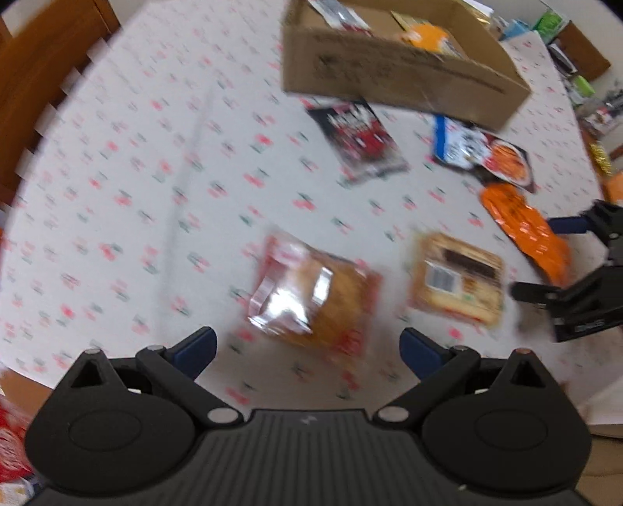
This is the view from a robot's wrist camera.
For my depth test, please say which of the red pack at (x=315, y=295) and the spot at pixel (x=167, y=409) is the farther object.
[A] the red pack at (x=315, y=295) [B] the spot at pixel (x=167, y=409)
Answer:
A
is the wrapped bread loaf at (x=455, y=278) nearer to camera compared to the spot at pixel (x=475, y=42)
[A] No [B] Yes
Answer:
B
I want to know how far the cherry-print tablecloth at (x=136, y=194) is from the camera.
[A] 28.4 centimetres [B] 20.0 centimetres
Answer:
B
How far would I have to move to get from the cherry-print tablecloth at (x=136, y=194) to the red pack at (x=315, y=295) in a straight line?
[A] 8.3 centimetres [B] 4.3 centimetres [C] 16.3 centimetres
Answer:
C
